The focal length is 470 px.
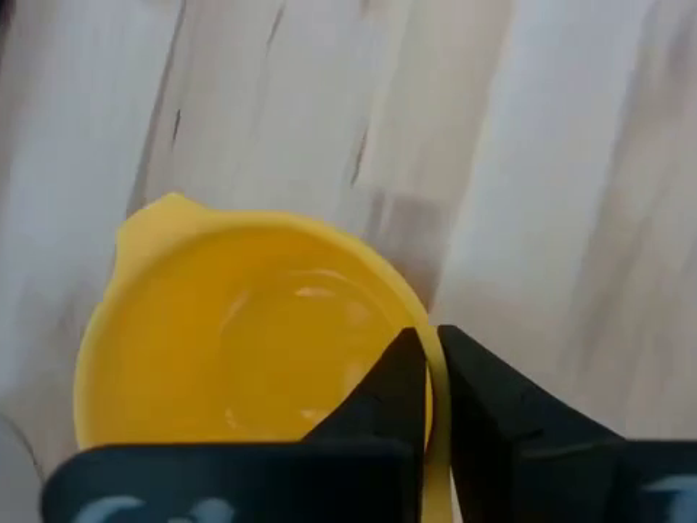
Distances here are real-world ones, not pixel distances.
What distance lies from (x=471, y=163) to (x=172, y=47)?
13.1 centimetres

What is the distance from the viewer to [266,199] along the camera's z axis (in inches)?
7.05

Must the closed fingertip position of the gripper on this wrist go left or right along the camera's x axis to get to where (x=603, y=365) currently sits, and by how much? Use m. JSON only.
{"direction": "right", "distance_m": 0.060}

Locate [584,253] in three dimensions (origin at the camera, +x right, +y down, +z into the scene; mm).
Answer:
(75, -3, 143)

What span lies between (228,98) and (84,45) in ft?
0.251

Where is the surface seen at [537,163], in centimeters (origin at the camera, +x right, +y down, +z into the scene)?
(6.2, -3.2, 14.9)

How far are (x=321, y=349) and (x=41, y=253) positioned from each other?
148 mm

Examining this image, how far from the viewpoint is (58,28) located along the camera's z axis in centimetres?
21.6

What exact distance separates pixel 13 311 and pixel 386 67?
7.42 inches

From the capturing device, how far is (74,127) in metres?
0.210

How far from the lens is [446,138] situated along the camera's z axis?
15.9 cm

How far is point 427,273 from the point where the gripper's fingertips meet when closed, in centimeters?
5.3

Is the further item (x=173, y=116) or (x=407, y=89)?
(x=173, y=116)

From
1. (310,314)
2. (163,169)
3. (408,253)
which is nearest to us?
(310,314)

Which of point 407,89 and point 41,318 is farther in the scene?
point 41,318

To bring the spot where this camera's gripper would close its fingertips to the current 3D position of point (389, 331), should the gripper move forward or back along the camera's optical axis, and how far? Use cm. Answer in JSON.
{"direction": "forward", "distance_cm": 2.4}

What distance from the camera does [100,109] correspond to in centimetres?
20.6

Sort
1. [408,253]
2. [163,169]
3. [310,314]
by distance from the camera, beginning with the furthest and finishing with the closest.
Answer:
[163,169], [408,253], [310,314]

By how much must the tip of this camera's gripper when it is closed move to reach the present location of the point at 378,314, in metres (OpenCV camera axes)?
(-0.010, -0.005, 0.024)

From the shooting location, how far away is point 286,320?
0.136 meters

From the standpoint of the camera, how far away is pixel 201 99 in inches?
7.52

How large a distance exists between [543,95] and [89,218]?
0.604ft

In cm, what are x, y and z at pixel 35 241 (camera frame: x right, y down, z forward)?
(-13.4, -0.8, 21.2)

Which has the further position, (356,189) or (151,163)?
(151,163)

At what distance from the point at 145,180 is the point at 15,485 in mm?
130

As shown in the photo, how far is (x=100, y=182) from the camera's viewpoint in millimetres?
204

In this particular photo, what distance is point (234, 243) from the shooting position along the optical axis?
0.116 m
